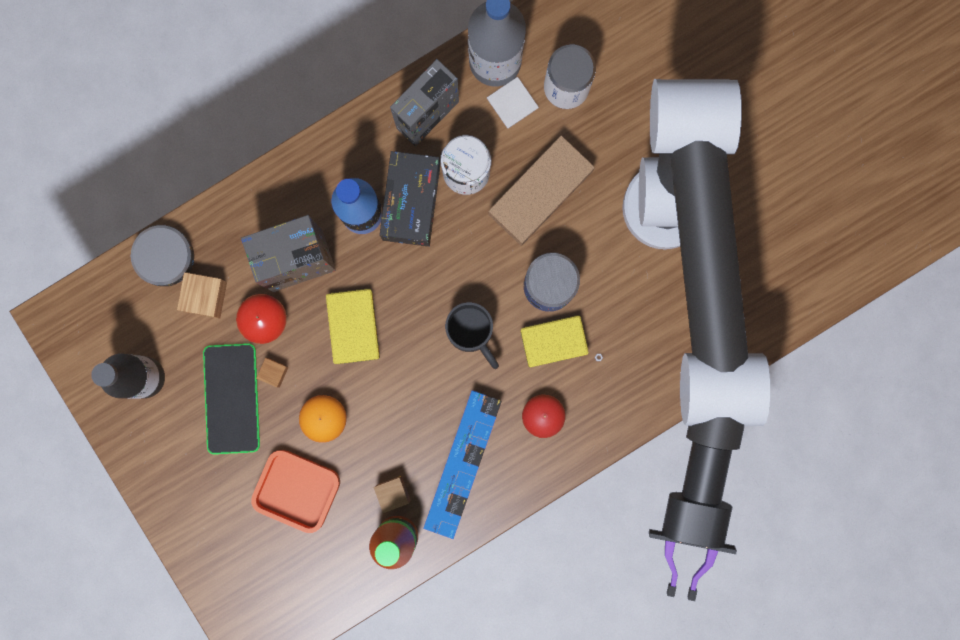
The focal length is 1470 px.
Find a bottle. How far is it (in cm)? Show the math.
Pixel: (129, 376)
Edges: (128, 354), (128, 398)
Size in the image = 398 - 354 = 44 px
Real size ≈ 5.8 cm
Depth = focal length × real size / size in the image = 1470 × 5.8 / 44 = 193.8 cm
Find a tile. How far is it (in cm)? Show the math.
Pixel: (512, 102)
Edges: (502, 87), (522, 118)
Size in the image = √((522 - 502)² + (118 - 87)²) = 37 px
Real size ≈ 5.3 cm
Depth = focal length × real size / size in the image = 1470 × 5.3 / 37 = 210.6 cm
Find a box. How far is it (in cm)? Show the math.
Pixel: (288, 254)
Edges: (250, 266), (325, 241)
Size in the image = √((325 - 250)² + (266 - 241)²) = 79 px
Real size ≈ 10.6 cm
Depth = focal length × real size / size in the image = 1470 × 10.6 / 79 = 197.2 cm
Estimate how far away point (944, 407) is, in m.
2.737
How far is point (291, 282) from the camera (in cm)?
206.8
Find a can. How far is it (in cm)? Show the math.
Pixel: (162, 256)
Edges: (131, 256), (193, 256)
Size in the image = 193 - 131 = 62 px
Real size ≈ 8.7 cm
Depth = focal length × real size / size in the image = 1470 × 8.7 / 62 = 206.3 cm
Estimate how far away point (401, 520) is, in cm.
202.7
